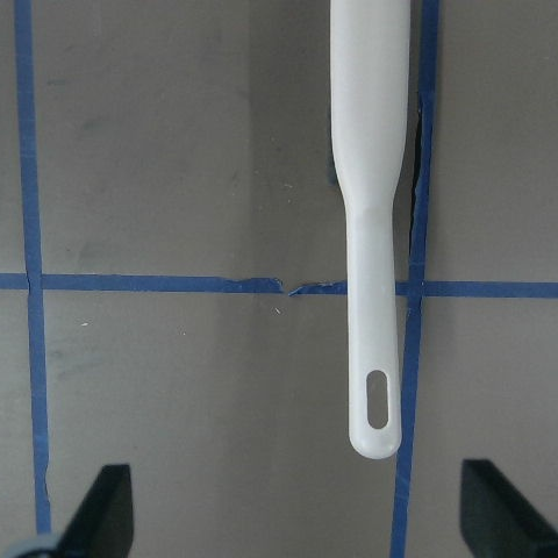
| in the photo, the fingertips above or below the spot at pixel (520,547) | above |
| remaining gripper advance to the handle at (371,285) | 0.11 m |
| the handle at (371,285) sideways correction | 0.05 m right |
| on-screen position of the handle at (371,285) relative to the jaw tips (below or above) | above |
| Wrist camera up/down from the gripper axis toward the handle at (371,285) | up |
